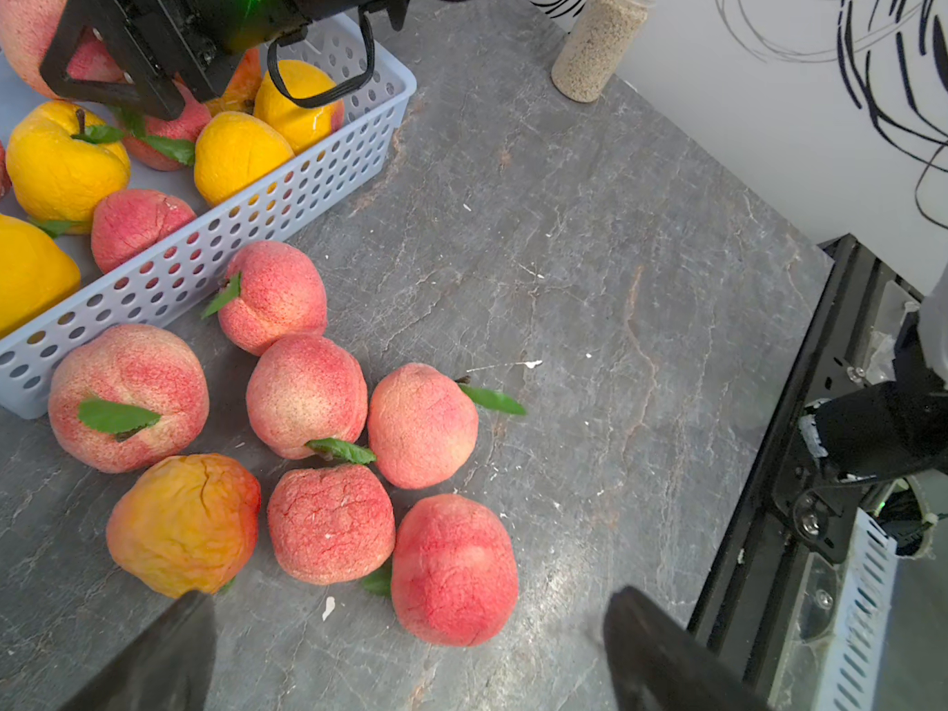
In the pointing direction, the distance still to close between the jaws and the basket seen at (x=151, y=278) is 0.188 meters.
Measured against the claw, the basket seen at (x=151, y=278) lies left.
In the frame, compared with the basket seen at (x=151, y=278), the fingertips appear lower.
